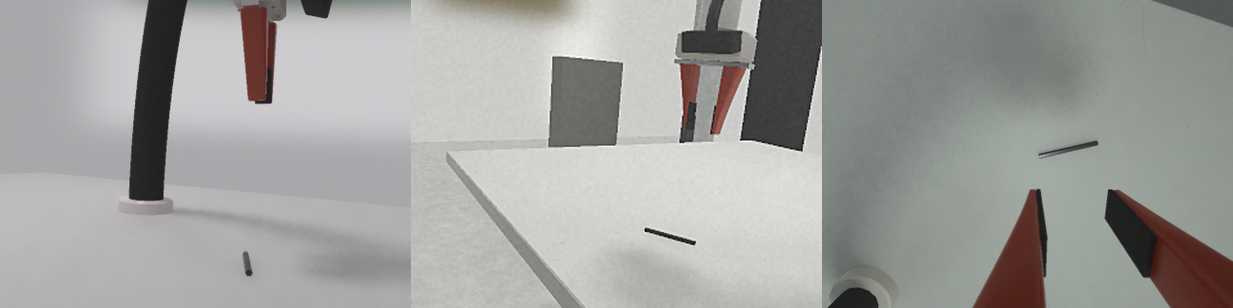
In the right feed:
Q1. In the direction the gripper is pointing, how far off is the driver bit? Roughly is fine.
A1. 6 inches

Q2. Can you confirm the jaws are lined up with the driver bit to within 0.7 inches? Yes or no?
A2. no

